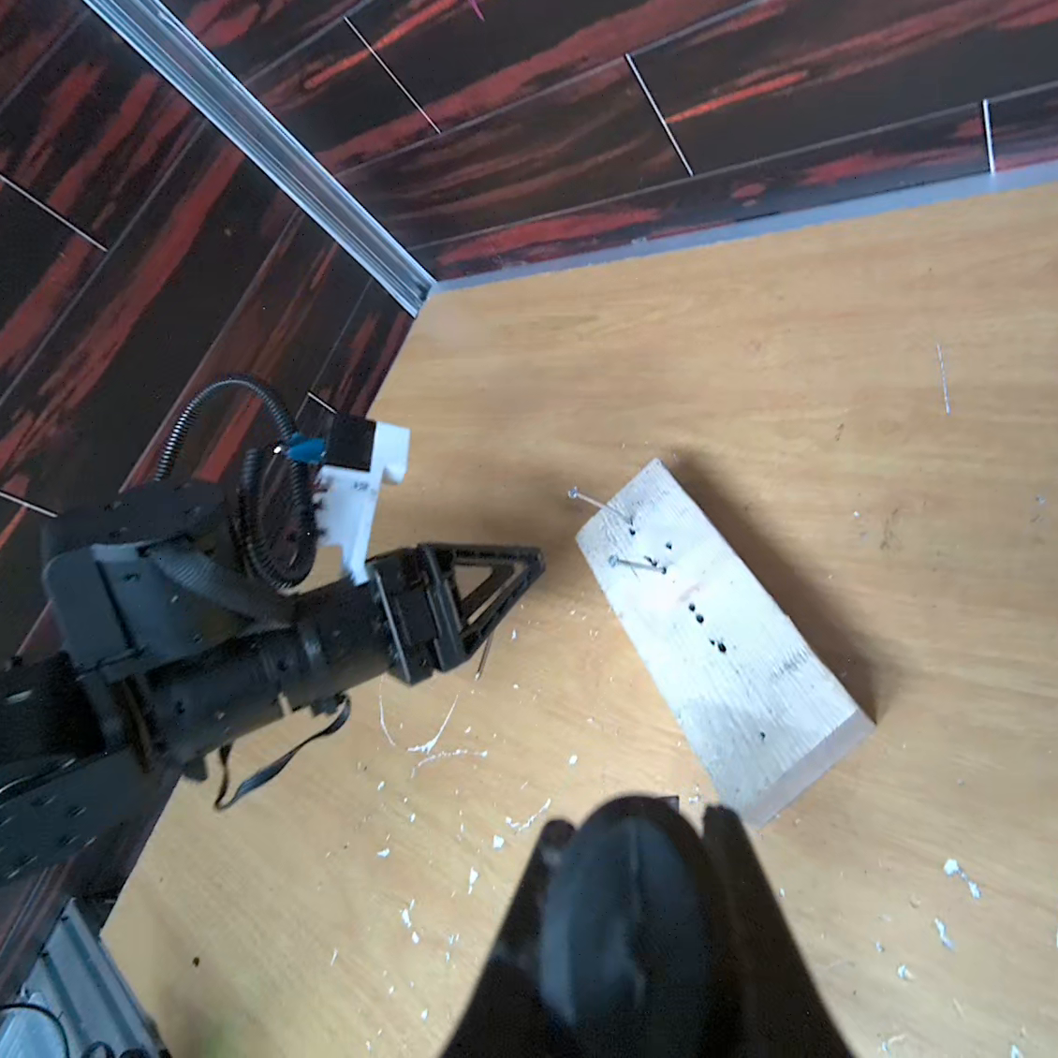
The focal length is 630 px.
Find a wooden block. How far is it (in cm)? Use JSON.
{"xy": [771, 720], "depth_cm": 31.3}
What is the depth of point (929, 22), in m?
0.385
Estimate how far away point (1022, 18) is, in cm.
36.7
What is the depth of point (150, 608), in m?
0.278
